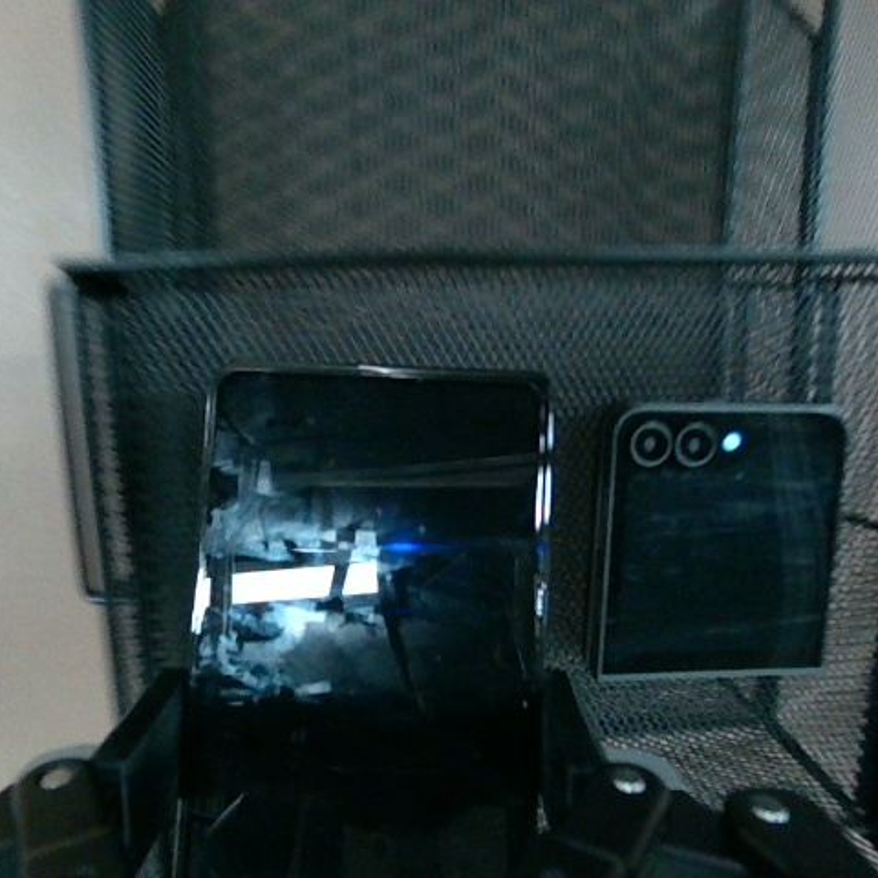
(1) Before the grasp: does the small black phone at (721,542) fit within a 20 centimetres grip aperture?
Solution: Yes.
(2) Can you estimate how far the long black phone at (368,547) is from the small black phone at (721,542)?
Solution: 11.1 centimetres.
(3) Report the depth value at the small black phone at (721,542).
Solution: 20.8 centimetres.
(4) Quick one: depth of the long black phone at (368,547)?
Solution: 16.2 centimetres.
